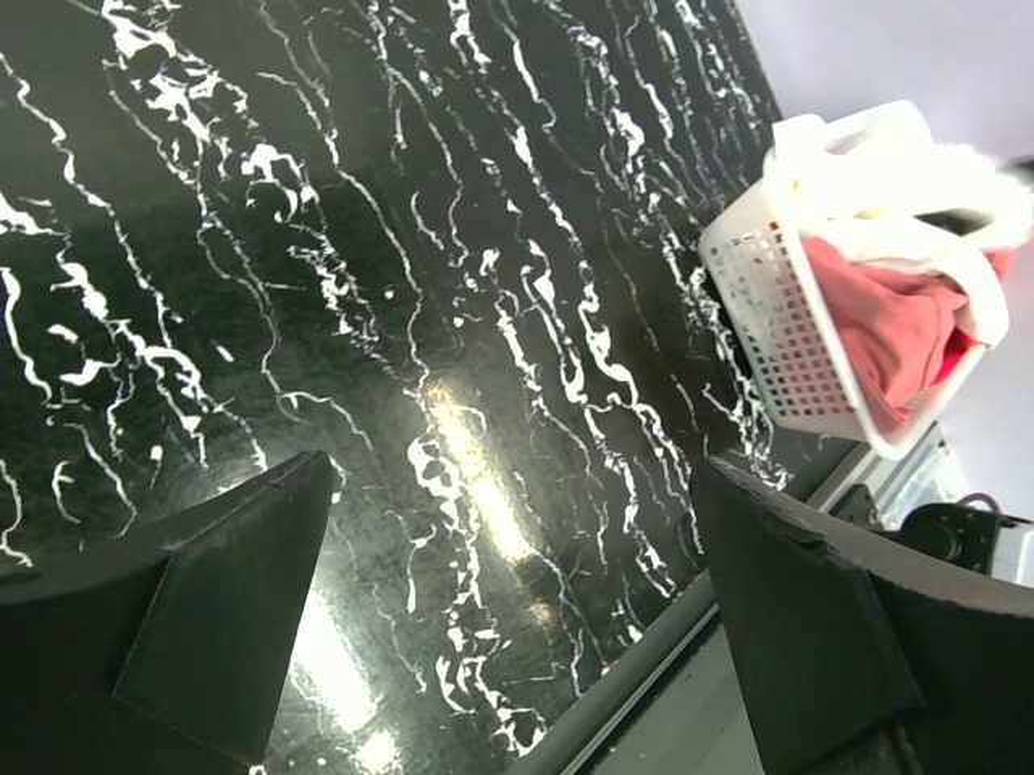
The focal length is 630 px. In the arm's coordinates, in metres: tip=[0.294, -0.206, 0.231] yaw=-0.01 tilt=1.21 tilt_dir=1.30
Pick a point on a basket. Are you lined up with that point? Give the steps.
Basket: pixel (752, 251)
Going straight down, the gripper lands at: (278, 518)
Error right in the picture ≈ 0.328 m
Error up in the picture ≈ 0.222 m
Picture right, in the arm's axes = (cos(yaw), sin(yaw)) = (cos(-0.01), sin(-0.01)) = (1.000, -0.010)
Picture up, in the arm's axes = (-sin(yaw), cos(yaw)) = (0.010, 1.000)
Move = error right × picture right + error up × picture up = 0.328 × (1.000, -0.010) + 0.222 × (0.010, 1.000) = (0.330, 0.219) m
Target = tip + move = (0.294, -0.206) + (0.330, 0.219) = (0.624, 0.013) m
Length of the move = √(0.330² + 0.219²) = 0.396 m
Lined up (within 0.02 m)? 0.396 ≥ 0.02, so no
